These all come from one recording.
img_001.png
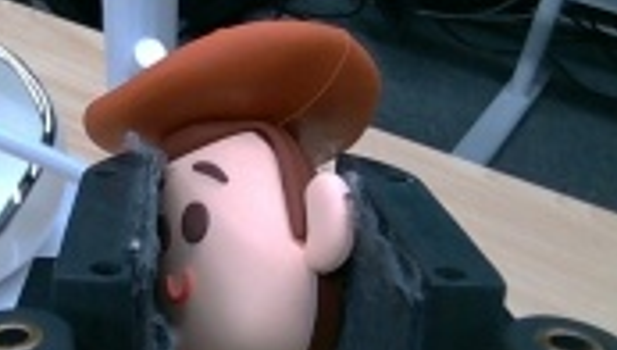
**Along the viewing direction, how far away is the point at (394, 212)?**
around 9.0 centimeters

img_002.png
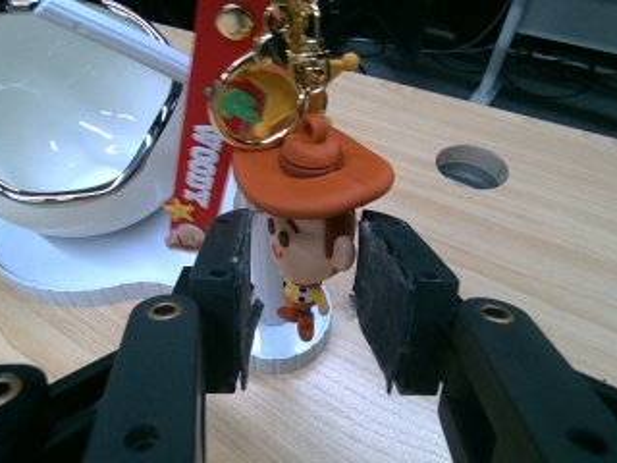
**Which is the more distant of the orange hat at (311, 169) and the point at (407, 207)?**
the point at (407, 207)

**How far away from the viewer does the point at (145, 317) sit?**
around 6.6 centimeters

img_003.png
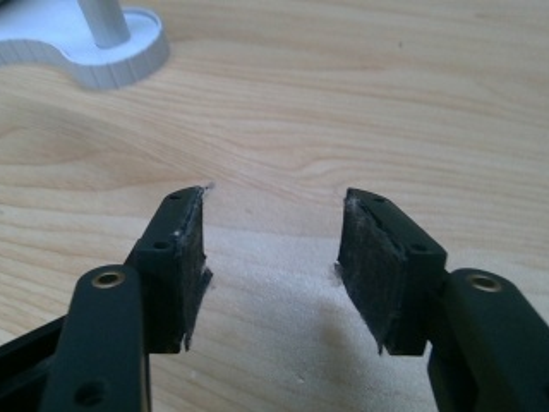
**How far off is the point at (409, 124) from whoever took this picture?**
around 17.4 centimeters

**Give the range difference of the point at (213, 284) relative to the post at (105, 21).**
around -5.7 centimeters

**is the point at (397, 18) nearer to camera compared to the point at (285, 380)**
no

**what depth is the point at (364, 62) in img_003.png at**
around 20.1 centimeters

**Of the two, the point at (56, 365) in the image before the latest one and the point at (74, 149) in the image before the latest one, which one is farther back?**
the point at (74, 149) in the image before the latest one

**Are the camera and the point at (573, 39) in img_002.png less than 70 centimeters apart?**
no

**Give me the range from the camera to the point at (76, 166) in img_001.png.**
around 24.0 centimeters

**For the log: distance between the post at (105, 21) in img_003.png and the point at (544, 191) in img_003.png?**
around 21.5 centimeters

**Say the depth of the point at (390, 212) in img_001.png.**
around 9.0 centimeters

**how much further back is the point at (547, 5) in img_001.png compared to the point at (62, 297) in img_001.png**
around 155.5 centimeters

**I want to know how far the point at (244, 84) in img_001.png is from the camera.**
around 10.0 centimeters

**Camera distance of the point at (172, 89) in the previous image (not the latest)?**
around 20.5 centimeters

